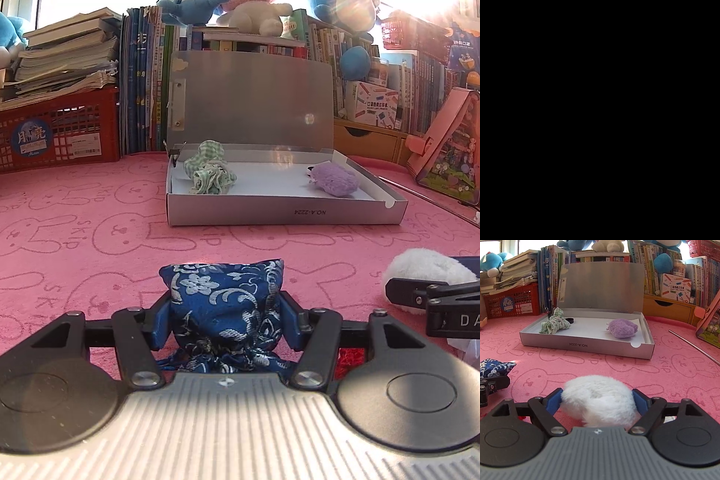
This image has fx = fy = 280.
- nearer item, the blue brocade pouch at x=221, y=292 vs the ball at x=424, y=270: blue brocade pouch
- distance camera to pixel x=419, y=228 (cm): 32.4
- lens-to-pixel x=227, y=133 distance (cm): 47.0
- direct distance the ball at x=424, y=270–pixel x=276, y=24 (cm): 52.4
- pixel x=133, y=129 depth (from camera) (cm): 45.5
